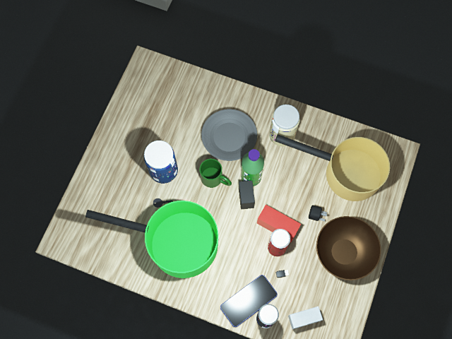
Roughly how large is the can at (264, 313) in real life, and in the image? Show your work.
True span ≈ 5.1 cm
Opposite edges: (259, 308), (274, 323)
Span in the image = sqrt((274 - 259)^2 + (323 - 308)^2) = 21 px
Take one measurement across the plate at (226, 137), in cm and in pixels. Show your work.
True span ≈ 16.9 cm
Opposite edges: (210, 153), (248, 116)
Span in the image = sqrt((248 - 210)^2 + (153 - 116)^2) = 53 px
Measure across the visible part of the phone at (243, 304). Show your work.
True span ≈ 15.4 cm
Opposite edges: (227, 317), (271, 284)
Span in the image = sqrt((271 - 227)^2 + (317 - 284)^2) = 55 px
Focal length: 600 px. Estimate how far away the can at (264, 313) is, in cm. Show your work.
Distance = focal length * true span / span in the image = 600 * 5.1 / 21 = 145.7 cm
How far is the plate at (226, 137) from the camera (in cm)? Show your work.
Distance = focal length * true span / span in the image = 600 * 16.9 / 53 = 191.3 cm
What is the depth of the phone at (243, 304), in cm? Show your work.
Distance = focal length * true span / span in the image = 600 * 15.4 / 55 = 168.0 cm
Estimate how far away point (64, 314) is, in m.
2.421
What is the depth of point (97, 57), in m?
2.794
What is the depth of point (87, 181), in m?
1.791
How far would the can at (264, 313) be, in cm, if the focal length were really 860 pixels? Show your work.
Distance = focal length * true span / span in the image = 860 * 5.1 / 21 = 208.9 cm
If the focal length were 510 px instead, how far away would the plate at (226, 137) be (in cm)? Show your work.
Distance = focal length * true span / span in the image = 510 * 16.9 / 53 = 162.6 cm
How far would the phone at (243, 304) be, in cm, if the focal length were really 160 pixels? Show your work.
Distance = focal length * true span / span in the image = 160 * 15.4 / 55 = 44.8 cm
